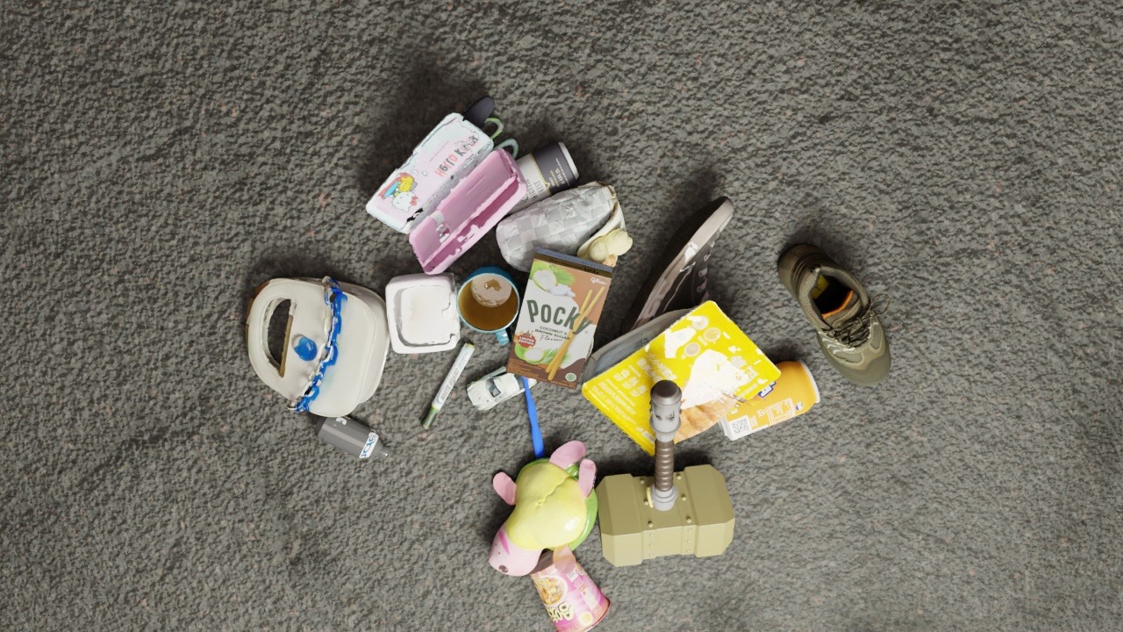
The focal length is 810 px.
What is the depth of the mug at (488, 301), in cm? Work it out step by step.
Opposite edges: (500, 268), (500, 344)
Physical span: about 10.5 cm
Apparent span = 344 - 268 = 76 px
Distance = focal length * physical span / apparent span = 810 * 10.5 / 76 = 111.9 cm
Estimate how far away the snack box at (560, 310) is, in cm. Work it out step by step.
Opposite edges: (575, 257), (543, 380)
Physical span: about 17.0 cm
Apparent span = sqrt((575 - 543)^2 + (380 - 257)^2) = 127 px
Distance = focal length * physical span / apparent span = 810 * 17.0 / 127 = 108.4 cm
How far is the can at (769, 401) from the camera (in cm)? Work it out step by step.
Opposite edges: (719, 423), (816, 384)
Physical span: about 15.1 cm
Apparent span = sqrt((816 - 719)^2 + (423 - 384)^2) = 105 px
Distance = focal length * physical span / apparent span = 810 * 15.1 / 105 = 116.5 cm
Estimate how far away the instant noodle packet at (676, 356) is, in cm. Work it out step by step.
Opposite edges: (614, 424), (745, 335)
Physical span: about 21.6 cm
Apparent span = sqrt((745 - 614)^2 + (424 - 335)^2) = 158 px
Distance = focal length * physical span / apparent span = 810 * 21.6 / 158 = 110.7 cm
